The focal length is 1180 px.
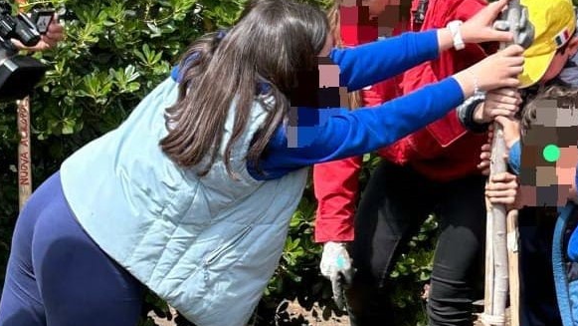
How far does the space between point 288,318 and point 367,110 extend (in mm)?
2192

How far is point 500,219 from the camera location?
347 centimetres

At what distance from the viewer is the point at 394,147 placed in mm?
4091

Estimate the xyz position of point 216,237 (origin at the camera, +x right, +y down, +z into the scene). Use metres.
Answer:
(-0.19, 0.20, 3.21)

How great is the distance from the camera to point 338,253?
414 centimetres

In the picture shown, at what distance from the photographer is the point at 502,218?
11.4 ft

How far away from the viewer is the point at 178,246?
319 cm

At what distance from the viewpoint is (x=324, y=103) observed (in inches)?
129

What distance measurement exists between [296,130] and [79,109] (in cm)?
165

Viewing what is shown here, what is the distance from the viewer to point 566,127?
357 centimetres

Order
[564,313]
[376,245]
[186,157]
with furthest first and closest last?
[376,245] → [564,313] → [186,157]

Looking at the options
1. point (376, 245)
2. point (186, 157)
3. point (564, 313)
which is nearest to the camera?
point (186, 157)

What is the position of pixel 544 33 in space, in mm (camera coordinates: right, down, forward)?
(796, -403, 3637)

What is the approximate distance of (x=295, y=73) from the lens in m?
3.13

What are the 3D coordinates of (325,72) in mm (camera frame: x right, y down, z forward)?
(102, -251, 3276)

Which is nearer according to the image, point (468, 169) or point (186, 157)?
point (186, 157)

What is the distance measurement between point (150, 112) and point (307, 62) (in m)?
0.45

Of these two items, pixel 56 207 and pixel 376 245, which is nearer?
pixel 56 207

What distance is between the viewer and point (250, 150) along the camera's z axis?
3.04 metres

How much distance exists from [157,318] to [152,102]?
90.4 inches

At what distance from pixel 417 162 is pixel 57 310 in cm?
145

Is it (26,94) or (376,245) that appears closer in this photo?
(26,94)

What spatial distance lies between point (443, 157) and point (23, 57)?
1478 mm
